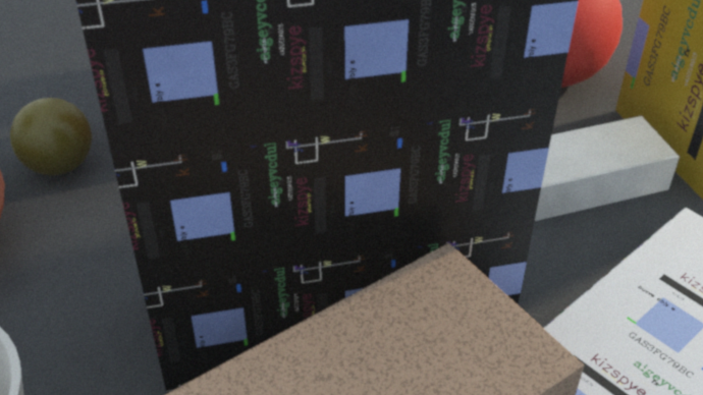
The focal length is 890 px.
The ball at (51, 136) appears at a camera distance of 47 cm.
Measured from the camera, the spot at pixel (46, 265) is 45 cm away.
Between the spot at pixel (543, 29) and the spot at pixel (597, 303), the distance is 15 cm.
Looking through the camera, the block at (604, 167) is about 47 cm away.
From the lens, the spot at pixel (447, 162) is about 34 cm away.
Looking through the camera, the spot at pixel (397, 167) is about 33 cm away.
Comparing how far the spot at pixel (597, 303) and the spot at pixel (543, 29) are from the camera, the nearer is the spot at pixel (543, 29).
